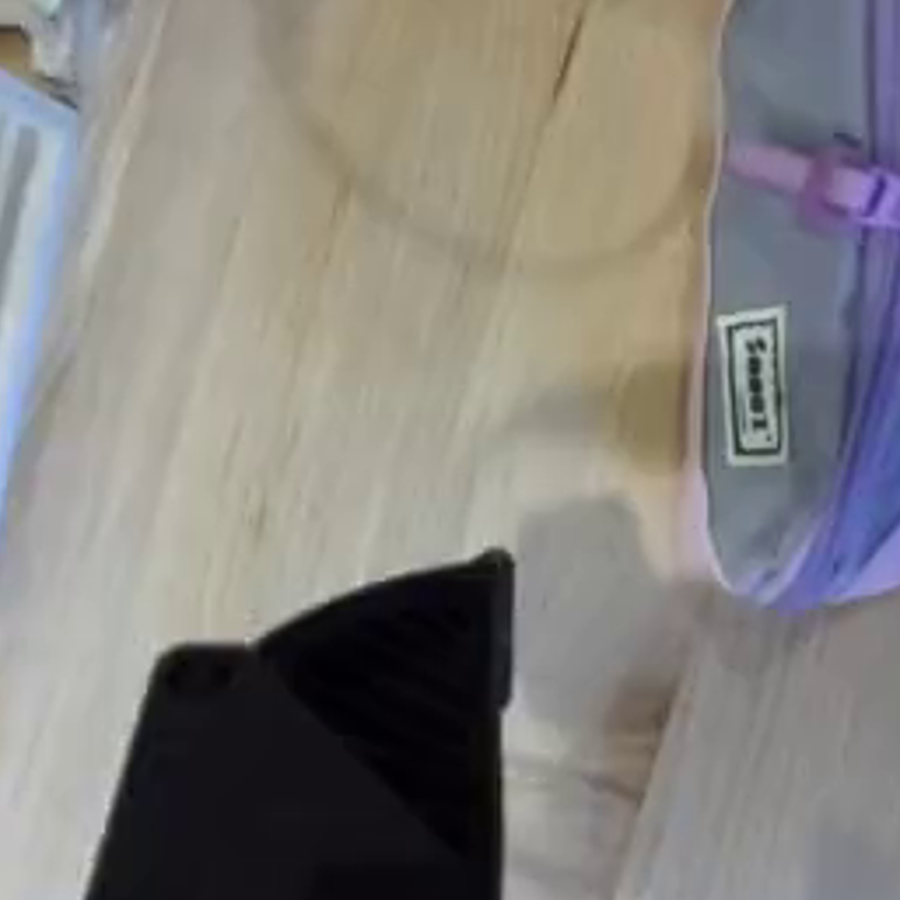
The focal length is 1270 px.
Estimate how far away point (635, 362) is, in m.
0.393
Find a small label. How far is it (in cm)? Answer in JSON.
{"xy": [747, 330], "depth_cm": 32.2}
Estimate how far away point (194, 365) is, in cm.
42.6
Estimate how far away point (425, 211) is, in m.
0.408
